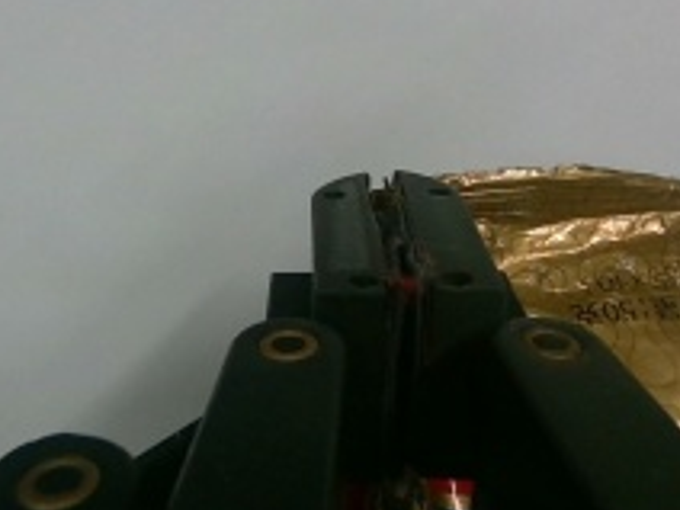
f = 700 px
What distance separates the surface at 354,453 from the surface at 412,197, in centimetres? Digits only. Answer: 4
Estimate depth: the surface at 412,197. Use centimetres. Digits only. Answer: 10
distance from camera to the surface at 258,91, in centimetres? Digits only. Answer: 20
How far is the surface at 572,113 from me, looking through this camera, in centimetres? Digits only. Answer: 20
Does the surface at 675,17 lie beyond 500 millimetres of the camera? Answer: no
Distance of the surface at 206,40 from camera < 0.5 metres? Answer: yes
